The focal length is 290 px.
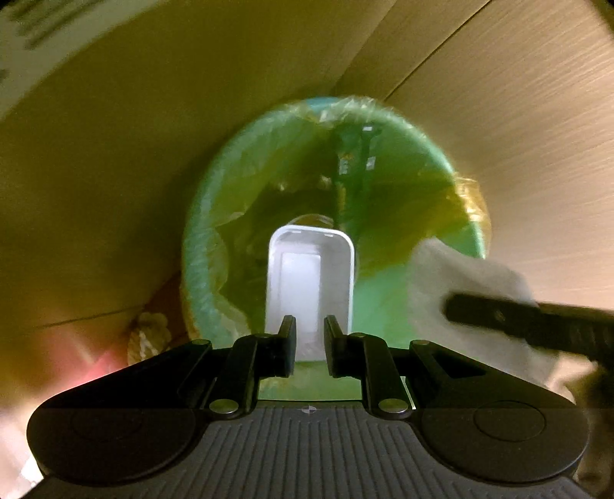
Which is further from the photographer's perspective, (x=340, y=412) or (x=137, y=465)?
(x=340, y=412)

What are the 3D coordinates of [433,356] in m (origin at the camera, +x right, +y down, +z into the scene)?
(0.040, 0.032, 0.082)

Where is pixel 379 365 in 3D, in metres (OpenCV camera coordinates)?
(0.022, 0.033, 0.080)

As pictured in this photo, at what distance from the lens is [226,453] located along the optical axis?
0.045 metres

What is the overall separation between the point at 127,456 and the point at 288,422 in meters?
0.036

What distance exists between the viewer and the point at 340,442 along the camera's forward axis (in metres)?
0.049

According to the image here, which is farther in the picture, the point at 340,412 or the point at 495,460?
the point at 340,412

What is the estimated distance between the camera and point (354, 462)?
4.3 cm

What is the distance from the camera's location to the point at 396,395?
0.207 ft

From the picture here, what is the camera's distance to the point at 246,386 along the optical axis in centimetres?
6.9

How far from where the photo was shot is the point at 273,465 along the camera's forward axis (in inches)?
1.69

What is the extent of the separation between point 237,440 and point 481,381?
0.209ft

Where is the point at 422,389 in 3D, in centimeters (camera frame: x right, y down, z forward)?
(3.5, 4.1, 7.6)

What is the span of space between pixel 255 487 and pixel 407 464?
2.8 cm

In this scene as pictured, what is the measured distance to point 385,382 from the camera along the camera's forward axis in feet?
0.230

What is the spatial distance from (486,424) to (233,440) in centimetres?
5.5

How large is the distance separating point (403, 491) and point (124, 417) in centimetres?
6.0

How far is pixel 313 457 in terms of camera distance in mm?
45

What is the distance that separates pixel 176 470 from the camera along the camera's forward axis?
3.8 centimetres
